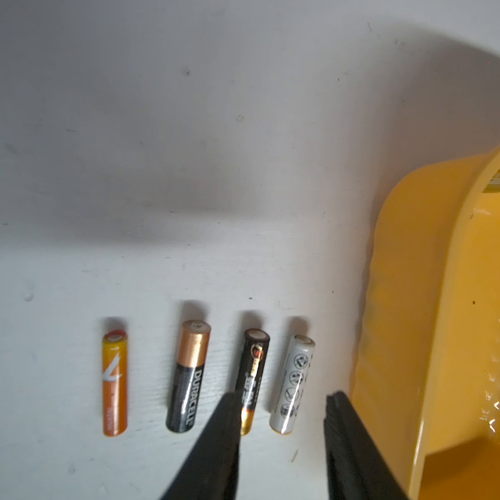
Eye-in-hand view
Are you pointing at the silver battery at 300,351 closely enough that the miss is under 1.8 centimeters? True or false?

False

if the hand moves 6.1 centimeters straight ahead, does it still fall short of the orange battery at 114,344
True or false?

False

How far forward must the end effector still travel before its fingertips draw level with the Duracell battery at 195,331, in cm? Answer in a sentence.

The axial distance from the jaws to the Duracell battery at 195,331 is 4 centimeters.

My fingers vs the Duracell battery at 195,331: how far apart, left to right, in cm? Answer in a sentence.

For the fingers to line up with the Duracell battery at 195,331, the hand should shift 4 centimeters left.

To center the gripper on the orange battery at 114,344, go left or right? Answer in a sentence.

To center on the orange battery at 114,344, the arm must translate left.

what is distance of the silver battery at 300,351 to the camera
[cm] Answer in a sentence.

The range from the camera to the silver battery at 300,351 is 16 centimeters.

